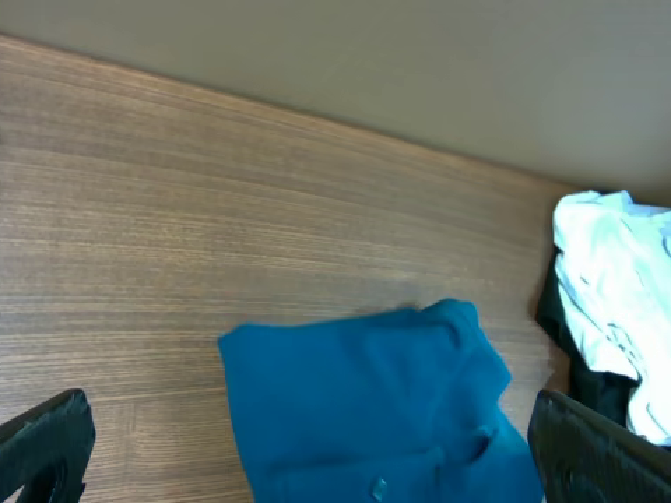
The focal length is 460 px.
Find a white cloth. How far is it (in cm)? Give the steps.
Pixel: (636, 281)
Edge pixels: (616, 193), (668, 444)
Size in the image = √((668 - 616)² + (444 - 193)²) = 256 px
Real size ≈ 35.3 cm
Distance from the camera = focal length × real size / size in the image = 460 × 35.3 / 256 = 63.4 cm
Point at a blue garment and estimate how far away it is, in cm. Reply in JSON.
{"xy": [372, 424], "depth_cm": 37.3}
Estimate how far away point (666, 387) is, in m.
0.554
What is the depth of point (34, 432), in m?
0.076
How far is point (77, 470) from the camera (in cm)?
9.0
